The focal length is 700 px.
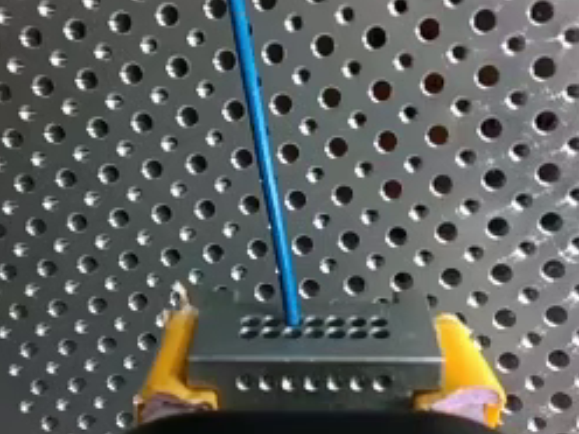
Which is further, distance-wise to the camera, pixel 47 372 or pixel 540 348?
pixel 47 372

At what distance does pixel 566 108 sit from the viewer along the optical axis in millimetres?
265

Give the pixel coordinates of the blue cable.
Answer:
(255, 124)

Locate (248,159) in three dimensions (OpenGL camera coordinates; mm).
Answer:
(-17, 24, -298)

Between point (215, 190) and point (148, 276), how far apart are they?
5.3 cm

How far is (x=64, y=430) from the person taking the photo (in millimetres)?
351

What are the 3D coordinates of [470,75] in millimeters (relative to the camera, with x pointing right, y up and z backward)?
(69, 54, -268)

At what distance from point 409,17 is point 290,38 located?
0.046 m

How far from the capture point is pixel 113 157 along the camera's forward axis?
304 millimetres

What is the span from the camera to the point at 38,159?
1.030 ft

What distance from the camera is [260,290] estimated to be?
12.33 inches

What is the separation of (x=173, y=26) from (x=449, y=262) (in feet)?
0.482

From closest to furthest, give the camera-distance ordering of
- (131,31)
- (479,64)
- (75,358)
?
1. (479,64)
2. (131,31)
3. (75,358)

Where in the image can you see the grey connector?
(316, 344)

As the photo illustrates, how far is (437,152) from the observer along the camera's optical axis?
27.8 cm

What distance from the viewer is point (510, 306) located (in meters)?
0.290

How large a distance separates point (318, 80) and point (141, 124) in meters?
0.079

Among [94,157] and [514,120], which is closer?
[514,120]

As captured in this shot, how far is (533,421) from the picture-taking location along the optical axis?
30.7 cm
